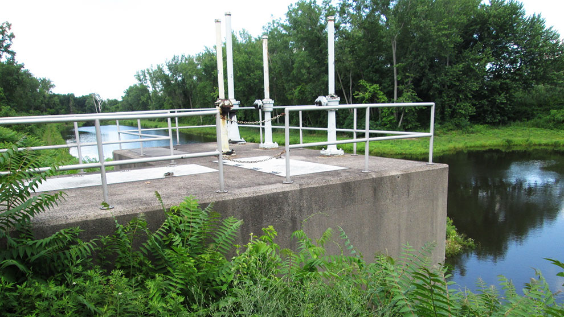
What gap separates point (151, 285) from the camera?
2.95m

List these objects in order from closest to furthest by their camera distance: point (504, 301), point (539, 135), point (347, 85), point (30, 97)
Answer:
point (504, 301)
point (539, 135)
point (347, 85)
point (30, 97)

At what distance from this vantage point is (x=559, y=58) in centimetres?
3200

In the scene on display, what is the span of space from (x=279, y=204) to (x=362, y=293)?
1581 mm

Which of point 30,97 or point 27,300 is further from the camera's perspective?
point 30,97

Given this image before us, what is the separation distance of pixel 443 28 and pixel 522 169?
1374cm

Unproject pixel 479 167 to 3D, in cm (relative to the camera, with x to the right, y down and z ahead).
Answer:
(1018, 47, 1928)

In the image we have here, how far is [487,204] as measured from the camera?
44.5ft

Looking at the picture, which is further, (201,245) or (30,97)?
(30,97)

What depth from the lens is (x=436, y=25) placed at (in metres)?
28.0

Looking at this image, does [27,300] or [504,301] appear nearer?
[27,300]

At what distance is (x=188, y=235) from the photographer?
3.63 metres

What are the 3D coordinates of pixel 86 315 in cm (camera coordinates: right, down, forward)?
(-147, 118, 282)

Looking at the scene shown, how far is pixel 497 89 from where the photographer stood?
32.2 meters

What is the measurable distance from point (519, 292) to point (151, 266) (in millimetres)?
8316

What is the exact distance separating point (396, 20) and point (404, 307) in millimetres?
29085

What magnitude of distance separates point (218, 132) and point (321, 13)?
31.0 metres

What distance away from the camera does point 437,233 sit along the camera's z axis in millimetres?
6172

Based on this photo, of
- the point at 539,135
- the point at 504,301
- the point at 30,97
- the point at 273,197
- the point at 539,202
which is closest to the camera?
the point at 504,301

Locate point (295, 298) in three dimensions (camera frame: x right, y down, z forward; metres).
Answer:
(0.11, 1.13, 3.02)

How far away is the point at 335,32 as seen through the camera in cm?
3281

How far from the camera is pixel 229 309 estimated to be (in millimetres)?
2807

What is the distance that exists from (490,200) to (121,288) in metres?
14.3
